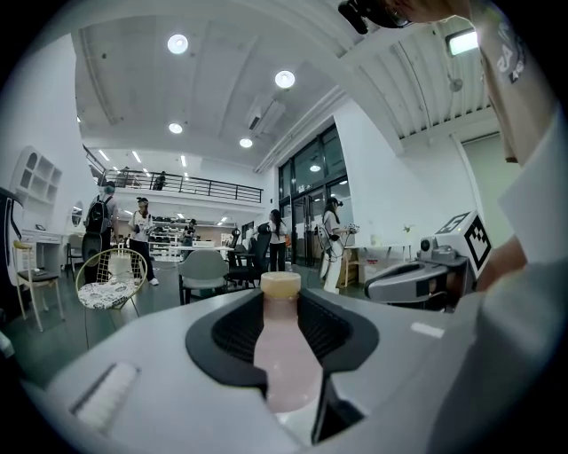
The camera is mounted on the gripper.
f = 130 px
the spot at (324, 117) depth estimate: 346 centimetres
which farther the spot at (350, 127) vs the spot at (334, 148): the spot at (334, 148)
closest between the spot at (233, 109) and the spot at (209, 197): the spot at (233, 109)
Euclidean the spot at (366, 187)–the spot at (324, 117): 280 centimetres
